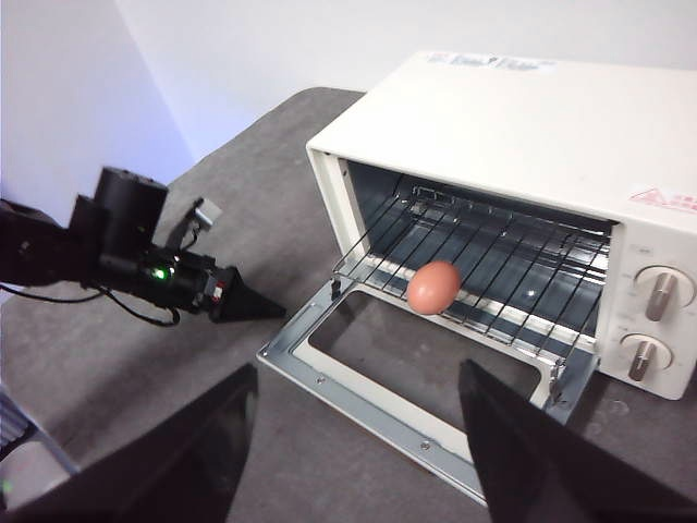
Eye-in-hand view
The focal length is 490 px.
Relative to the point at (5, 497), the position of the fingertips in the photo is higher.
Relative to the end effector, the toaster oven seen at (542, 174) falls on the right.
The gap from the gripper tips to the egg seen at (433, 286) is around 35.0 cm.
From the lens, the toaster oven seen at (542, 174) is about 36.8 cm away.
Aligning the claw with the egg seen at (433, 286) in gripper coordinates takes 7.3 cm to the right and 11.9 cm down.
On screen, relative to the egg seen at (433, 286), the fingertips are lower.
